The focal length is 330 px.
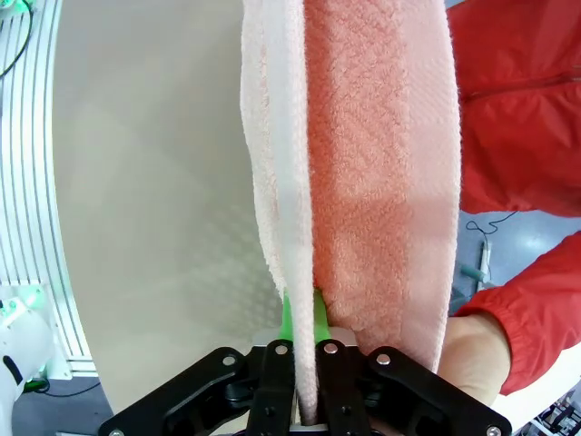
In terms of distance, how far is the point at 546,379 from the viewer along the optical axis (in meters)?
0.90

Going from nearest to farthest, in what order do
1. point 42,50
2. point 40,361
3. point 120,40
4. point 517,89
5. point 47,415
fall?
point 517,89 → point 120,40 → point 42,50 → point 40,361 → point 47,415

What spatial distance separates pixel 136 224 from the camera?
0.45 metres

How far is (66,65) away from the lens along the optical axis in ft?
1.24

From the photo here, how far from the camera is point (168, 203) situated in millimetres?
461

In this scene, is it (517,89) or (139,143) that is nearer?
(517,89)

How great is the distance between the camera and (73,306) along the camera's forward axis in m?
0.58

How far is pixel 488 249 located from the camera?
1.76 metres

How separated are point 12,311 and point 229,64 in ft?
2.14

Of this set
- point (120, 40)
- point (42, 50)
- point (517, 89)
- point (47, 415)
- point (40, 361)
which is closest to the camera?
point (517, 89)

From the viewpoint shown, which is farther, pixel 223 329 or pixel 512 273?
pixel 512 273

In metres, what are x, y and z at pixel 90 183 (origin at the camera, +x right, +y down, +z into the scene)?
(-0.299, -0.061, 0.424)

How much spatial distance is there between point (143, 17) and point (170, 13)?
0.04 metres

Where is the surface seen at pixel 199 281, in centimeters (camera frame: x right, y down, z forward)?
(-14.3, 8.9, 49.5)

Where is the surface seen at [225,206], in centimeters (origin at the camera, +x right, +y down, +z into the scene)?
(-9.8, -2.6, 48.4)

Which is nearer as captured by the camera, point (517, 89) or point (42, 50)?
point (517, 89)

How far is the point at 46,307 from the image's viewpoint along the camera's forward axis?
0.56 metres

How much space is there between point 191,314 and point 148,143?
275mm

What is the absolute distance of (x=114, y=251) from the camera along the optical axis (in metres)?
0.45

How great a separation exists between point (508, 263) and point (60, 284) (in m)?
2.35

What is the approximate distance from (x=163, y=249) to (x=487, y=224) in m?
1.89

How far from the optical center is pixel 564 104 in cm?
28.0

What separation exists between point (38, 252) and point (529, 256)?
263.1cm
